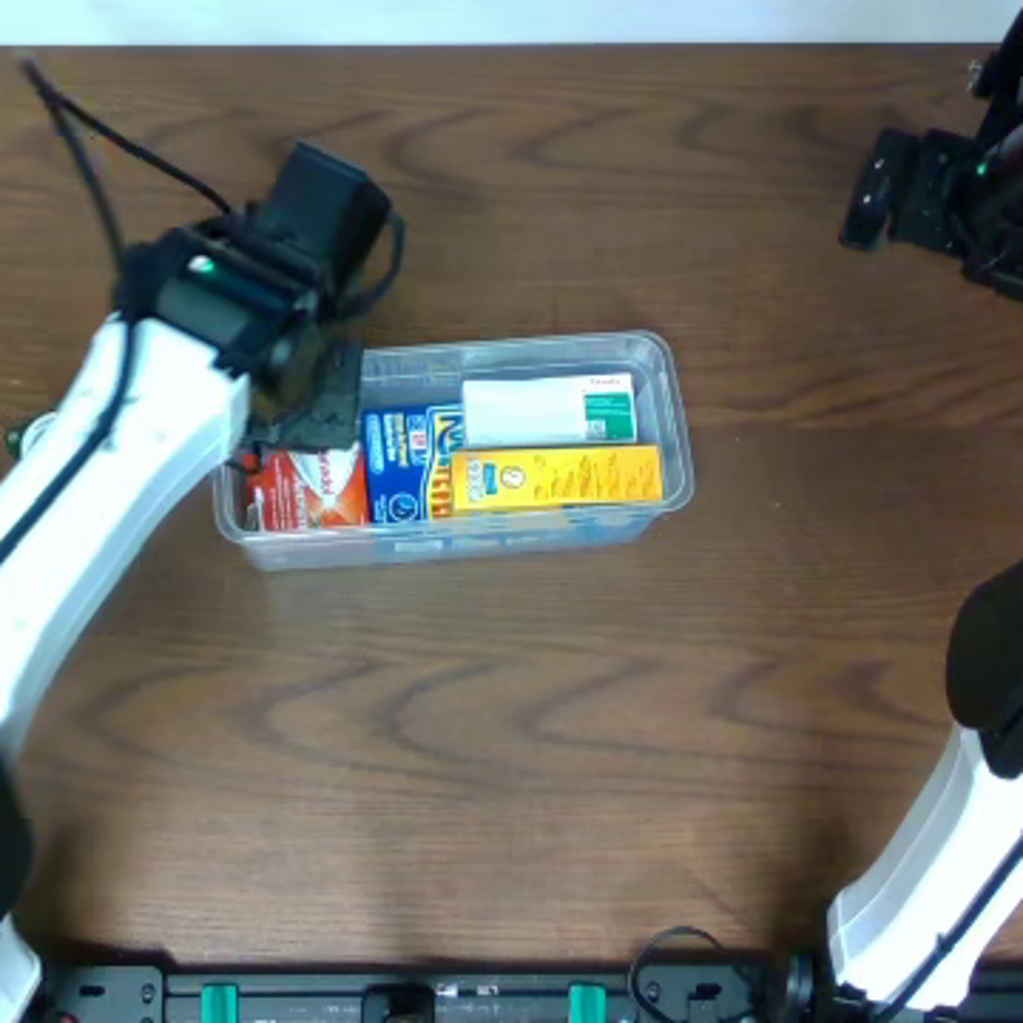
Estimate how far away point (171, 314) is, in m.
0.527
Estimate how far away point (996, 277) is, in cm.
71.5
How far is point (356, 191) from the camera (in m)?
0.607
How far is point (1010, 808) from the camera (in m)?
0.560
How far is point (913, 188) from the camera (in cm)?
71.4
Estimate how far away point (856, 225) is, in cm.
74.1
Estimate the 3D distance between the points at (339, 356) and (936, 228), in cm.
33.4
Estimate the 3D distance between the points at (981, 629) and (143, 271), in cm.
38.0
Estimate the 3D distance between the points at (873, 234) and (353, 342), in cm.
30.5
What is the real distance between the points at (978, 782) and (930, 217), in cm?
32.3
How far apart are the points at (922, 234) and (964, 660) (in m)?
0.272
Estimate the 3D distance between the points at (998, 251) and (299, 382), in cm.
39.9
